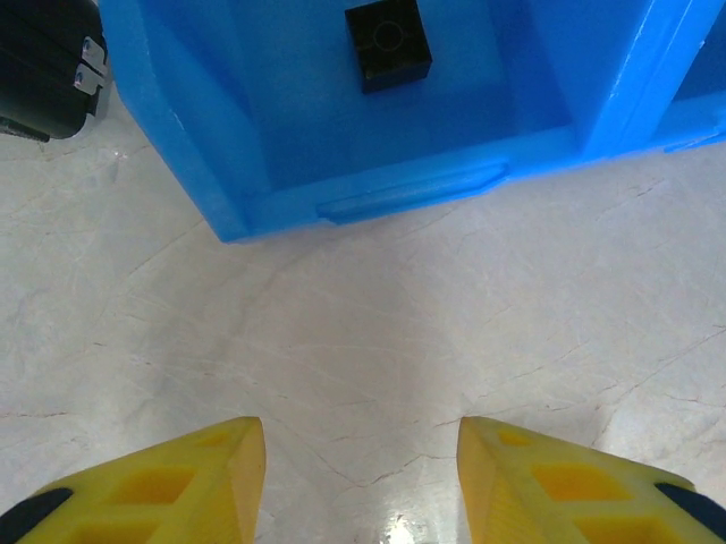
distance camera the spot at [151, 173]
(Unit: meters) ~0.225 m.
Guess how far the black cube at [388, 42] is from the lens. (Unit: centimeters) ~19.7 cm.
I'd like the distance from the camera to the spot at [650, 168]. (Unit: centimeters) ~22.0 cm.
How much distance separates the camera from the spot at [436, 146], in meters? ~0.218 m.
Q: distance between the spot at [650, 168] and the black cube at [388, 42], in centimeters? ~14.4 cm.
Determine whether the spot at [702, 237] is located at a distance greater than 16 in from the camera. No.
